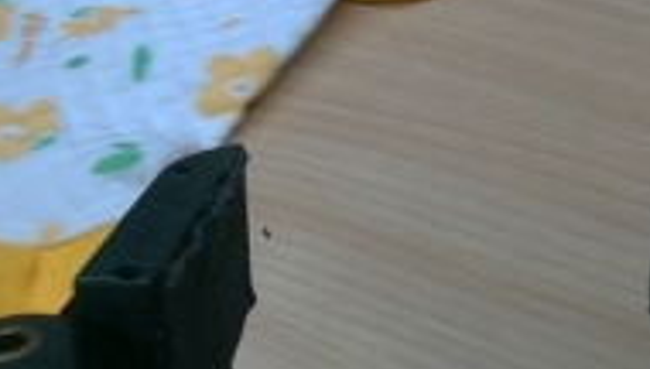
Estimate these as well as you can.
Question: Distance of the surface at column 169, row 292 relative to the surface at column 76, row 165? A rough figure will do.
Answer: approx. 15 centimetres

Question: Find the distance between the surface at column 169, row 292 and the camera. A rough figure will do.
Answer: approx. 7 centimetres

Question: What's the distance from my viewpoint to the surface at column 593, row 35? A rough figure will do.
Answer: approx. 25 centimetres

